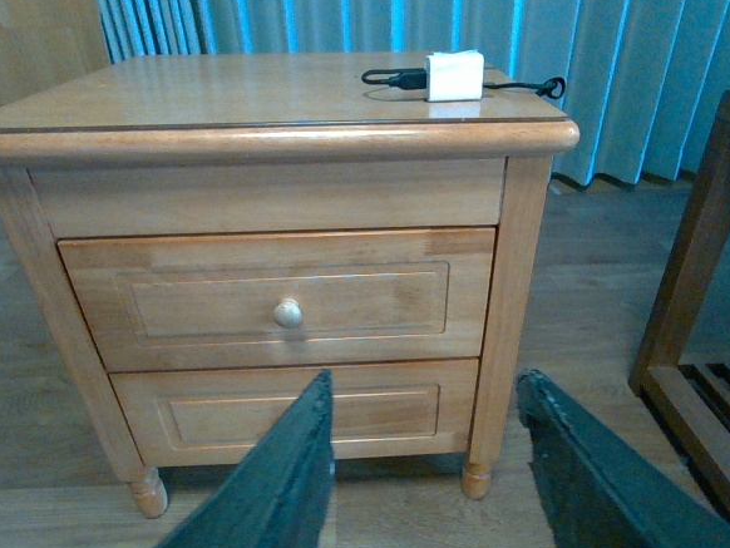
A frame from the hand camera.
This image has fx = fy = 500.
the drawer near (280, 296) camera distance (metres): 0.459
the spot at pixel (513, 23) z-depth (metres): 1.348
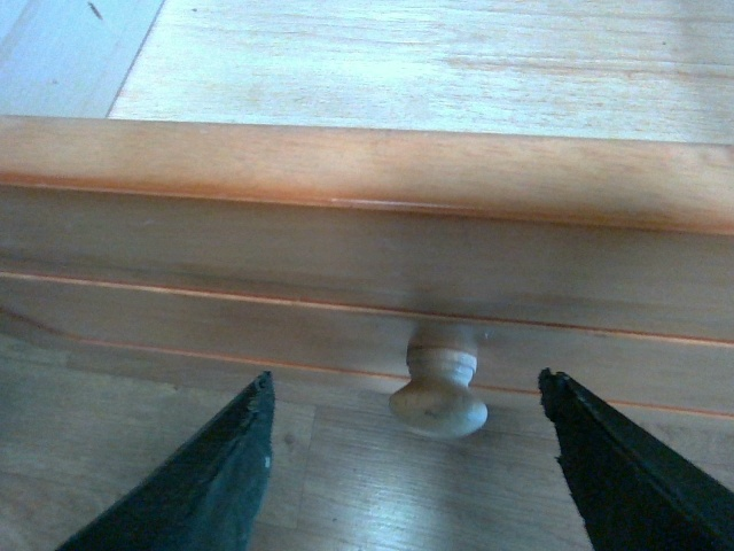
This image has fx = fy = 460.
the round knob near (438, 394) camera distance (metres): 0.109
the spot at pixel (661, 522) z-depth (metres): 0.067
